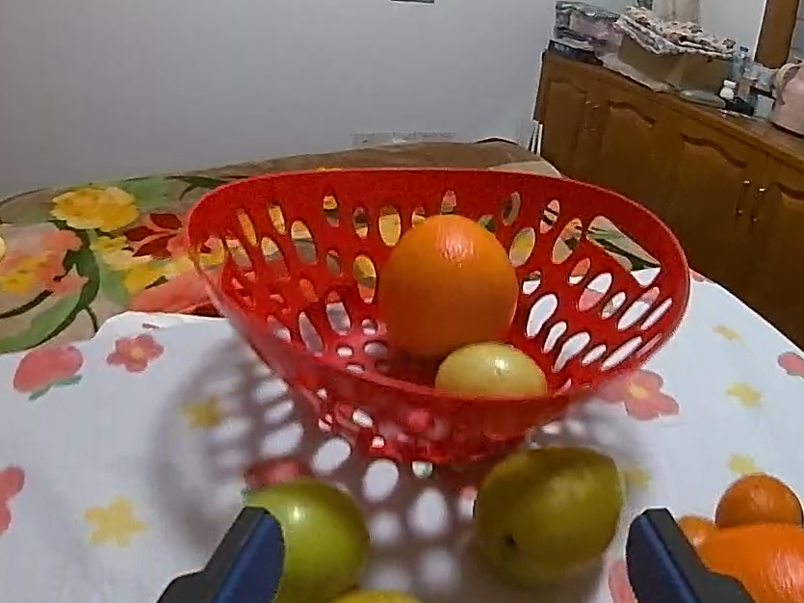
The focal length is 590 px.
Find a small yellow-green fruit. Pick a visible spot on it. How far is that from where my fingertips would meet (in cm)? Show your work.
Where the fingertips would meet: at (457, 516), depth ≈ 13.1 cm
Small yellow-green fruit: at (490, 373), depth ≈ 27.4 cm
Forward = object depth - fingertip depth = 27.4 - 13.1 = 14.3 cm
Right of the fingertips ≈ 1.5 cm
Down from the fingertips ≈ -3.0 cm
Distance = sqrt(forward^2 + right^2 + down^2) = sqrt(14.3^2 + 1.5^2 + (-3.0)^2) = 14.7 cm
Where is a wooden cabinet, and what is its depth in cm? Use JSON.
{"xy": [734, 214], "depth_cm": 150.2}
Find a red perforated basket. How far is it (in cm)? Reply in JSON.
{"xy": [272, 301], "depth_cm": 31.1}
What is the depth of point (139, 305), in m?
0.826
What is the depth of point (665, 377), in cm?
37.3
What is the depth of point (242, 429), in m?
0.286
